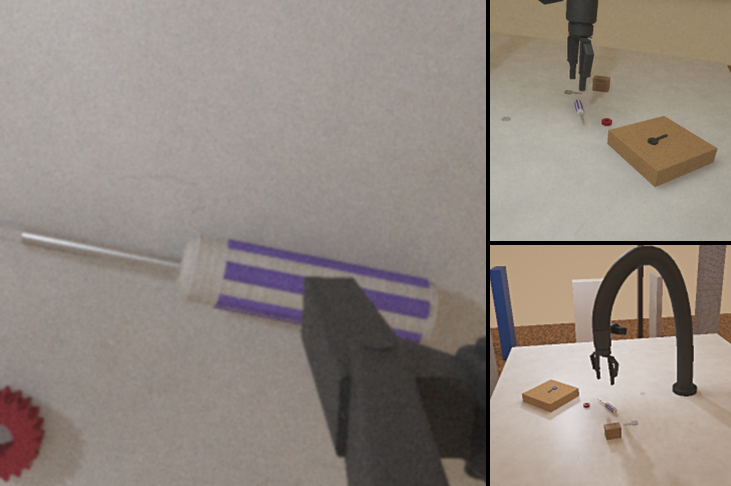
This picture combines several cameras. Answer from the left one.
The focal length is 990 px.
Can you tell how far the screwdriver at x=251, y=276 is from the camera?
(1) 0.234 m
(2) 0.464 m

1

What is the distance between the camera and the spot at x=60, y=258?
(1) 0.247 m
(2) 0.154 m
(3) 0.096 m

1

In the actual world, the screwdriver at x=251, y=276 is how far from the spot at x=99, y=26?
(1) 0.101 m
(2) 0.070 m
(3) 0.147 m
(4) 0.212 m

2

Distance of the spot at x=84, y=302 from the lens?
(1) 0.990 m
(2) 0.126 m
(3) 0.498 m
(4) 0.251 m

4

